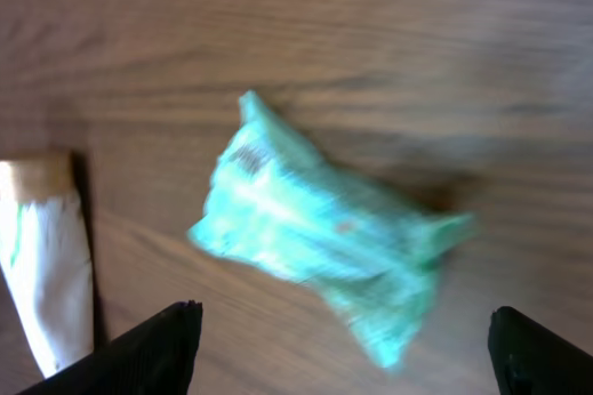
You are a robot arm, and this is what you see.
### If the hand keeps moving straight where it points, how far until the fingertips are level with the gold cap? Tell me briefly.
13.5 cm or so.

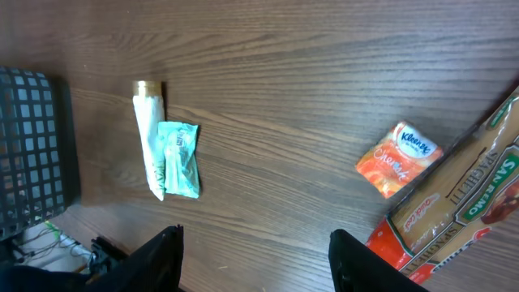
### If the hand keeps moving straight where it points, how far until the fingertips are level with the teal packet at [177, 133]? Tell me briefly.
33.5 cm or so.

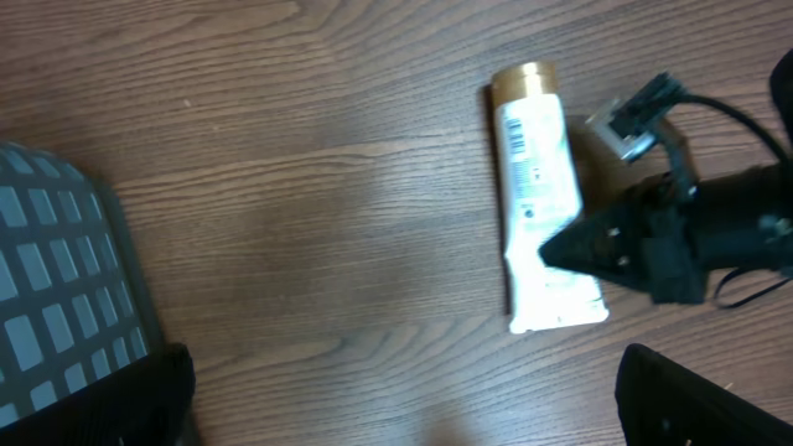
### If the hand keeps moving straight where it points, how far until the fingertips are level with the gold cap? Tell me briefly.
24.1 cm or so.

